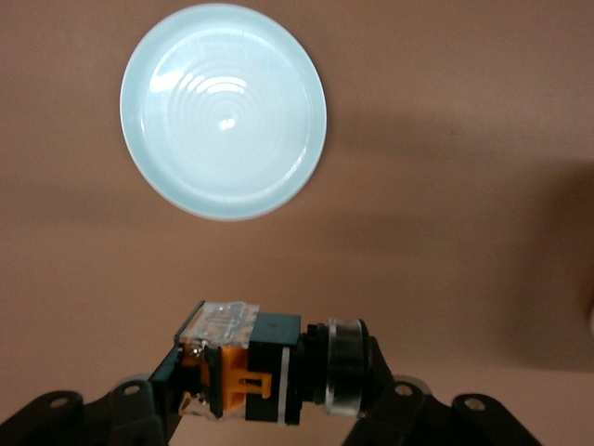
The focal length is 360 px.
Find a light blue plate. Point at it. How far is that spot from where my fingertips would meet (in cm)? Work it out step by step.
Where the fingertips would meet: pixel (277, 363), depth ≈ 16.4 cm
Light blue plate: pixel (224, 104), depth ≈ 33.1 cm
Ahead = object depth − fingertip depth = 33.1 − 16.4 = 16.7 cm
Right of the fingertips ≈ -6.0 cm
Down from the fingertips ≈ -17.5 cm
Total distance = √(ahead² + right² + down²) = √(16.7² + (-6.0)² + (-17.5)²) = 24.9 cm
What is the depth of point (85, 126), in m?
0.338
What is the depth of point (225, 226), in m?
0.373
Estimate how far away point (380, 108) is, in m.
0.339
